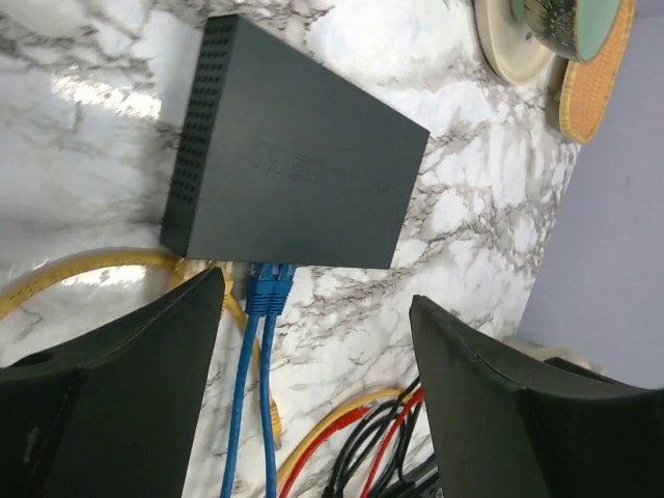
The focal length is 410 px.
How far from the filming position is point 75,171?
0.153 m

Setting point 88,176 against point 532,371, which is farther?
point 88,176

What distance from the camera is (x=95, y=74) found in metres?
0.148

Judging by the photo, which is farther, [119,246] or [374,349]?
[374,349]

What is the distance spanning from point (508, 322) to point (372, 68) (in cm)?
51.4

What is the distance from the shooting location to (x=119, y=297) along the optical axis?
18.0 centimetres

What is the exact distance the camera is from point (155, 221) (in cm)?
18.1

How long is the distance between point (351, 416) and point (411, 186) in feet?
0.664

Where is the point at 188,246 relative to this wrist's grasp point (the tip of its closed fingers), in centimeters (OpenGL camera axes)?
(-5.4, 2.2, -1.9)

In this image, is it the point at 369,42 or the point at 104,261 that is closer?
the point at 104,261

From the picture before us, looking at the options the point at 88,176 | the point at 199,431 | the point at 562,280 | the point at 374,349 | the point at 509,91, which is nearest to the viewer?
the point at 88,176

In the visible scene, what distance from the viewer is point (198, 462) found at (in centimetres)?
24.6

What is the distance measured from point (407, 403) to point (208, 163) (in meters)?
0.330

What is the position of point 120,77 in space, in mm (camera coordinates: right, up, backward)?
(-82, 68, -155)

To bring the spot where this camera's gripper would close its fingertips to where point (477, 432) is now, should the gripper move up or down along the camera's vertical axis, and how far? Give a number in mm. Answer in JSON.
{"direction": "down", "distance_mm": 18}

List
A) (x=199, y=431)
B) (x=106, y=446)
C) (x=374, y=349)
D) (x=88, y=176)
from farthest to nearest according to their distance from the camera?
(x=374, y=349) > (x=199, y=431) > (x=88, y=176) > (x=106, y=446)

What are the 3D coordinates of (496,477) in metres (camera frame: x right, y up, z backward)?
(0.030, -0.042, -0.075)

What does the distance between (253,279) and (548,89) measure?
0.439 meters

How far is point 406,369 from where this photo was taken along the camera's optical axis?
420 mm

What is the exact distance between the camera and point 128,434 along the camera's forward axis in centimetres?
8.2

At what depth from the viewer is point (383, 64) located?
25.7 centimetres

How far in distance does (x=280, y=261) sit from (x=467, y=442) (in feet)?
0.451

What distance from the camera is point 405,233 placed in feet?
1.109

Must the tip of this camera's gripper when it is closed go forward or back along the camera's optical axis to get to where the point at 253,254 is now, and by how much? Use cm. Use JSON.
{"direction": "forward", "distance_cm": 4.5}

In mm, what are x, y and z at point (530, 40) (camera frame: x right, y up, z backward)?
(184, 200, -377)

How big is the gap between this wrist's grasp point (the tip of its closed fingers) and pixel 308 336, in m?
0.143

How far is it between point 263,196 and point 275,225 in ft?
0.057
